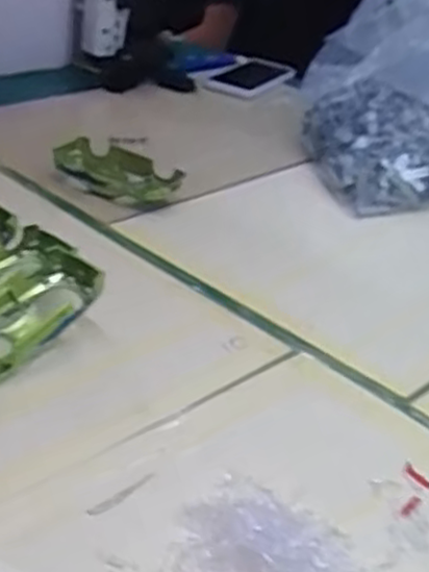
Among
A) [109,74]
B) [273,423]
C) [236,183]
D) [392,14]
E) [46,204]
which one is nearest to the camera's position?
[273,423]

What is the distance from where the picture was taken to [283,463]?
45.4 centimetres

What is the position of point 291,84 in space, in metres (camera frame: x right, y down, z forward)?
(0.105, -0.278, 1.109)

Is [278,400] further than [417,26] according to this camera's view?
No

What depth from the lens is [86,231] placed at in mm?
666

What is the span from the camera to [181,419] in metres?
0.480

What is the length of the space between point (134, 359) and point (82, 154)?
1.065 ft

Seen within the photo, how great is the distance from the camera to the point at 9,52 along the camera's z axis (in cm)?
120.1

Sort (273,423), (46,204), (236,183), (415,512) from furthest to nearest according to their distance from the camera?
(236,183) > (46,204) > (273,423) > (415,512)

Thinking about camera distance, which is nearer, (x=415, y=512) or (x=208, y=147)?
(x=415, y=512)

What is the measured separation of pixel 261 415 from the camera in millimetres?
491

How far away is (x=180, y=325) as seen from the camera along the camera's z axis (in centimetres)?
56.2

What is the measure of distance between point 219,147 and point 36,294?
0.445m

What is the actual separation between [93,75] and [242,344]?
24.76 inches

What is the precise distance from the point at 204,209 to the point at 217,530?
0.417 metres

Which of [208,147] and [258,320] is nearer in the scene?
[258,320]

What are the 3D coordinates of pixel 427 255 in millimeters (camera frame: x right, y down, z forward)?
(195, -26, 724)

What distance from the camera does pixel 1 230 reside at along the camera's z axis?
0.596 m

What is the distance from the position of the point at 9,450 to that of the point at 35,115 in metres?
0.603

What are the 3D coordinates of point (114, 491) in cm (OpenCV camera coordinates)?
(-5.7, 11.6, 41.8)

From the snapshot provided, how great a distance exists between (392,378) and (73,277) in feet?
0.789

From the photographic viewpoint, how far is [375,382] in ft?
1.783

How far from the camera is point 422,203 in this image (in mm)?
804
